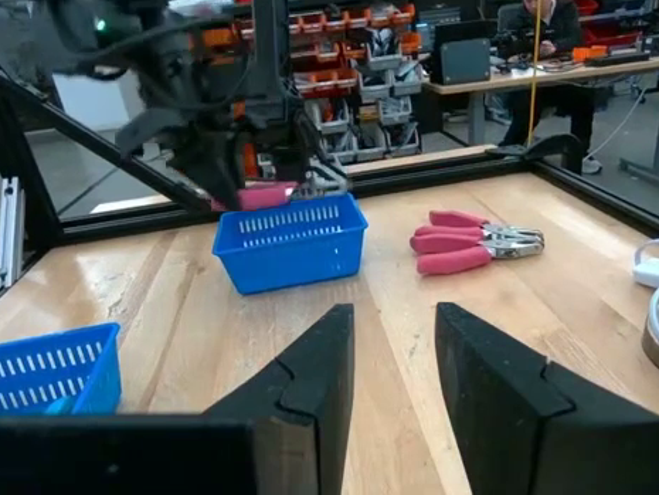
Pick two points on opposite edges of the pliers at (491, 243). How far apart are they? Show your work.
Real size ≈ 13.5 cm
Opposite edges: (411, 243), (543, 243)
Size in the image = 543 − 411 = 132 px
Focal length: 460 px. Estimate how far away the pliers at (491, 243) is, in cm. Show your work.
Distance from the camera = focal length × real size ÷ size in the image = 460 × 13.5 ÷ 132 = 47.0 cm
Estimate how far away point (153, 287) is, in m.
0.511
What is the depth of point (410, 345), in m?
0.365
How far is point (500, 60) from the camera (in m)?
2.455
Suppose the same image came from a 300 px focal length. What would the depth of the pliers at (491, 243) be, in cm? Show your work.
Distance from the camera = focal length × real size ÷ size in the image = 300 × 13.5 ÷ 132 = 30.7 cm
